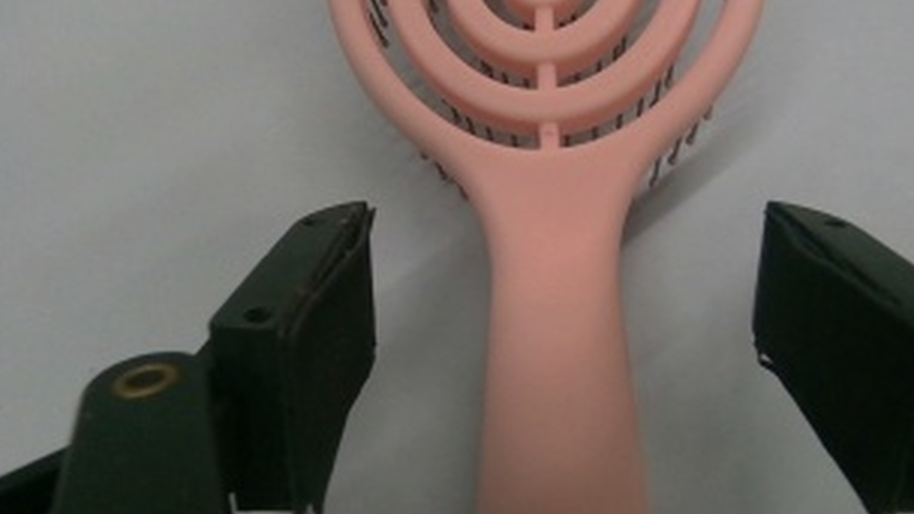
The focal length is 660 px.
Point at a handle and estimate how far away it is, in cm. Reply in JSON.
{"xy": [563, 509], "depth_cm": 8.7}
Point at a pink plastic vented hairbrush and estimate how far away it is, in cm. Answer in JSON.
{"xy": [521, 7], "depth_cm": 10.9}
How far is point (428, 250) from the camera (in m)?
0.127
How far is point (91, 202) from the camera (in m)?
0.131
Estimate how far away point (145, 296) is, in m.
0.125
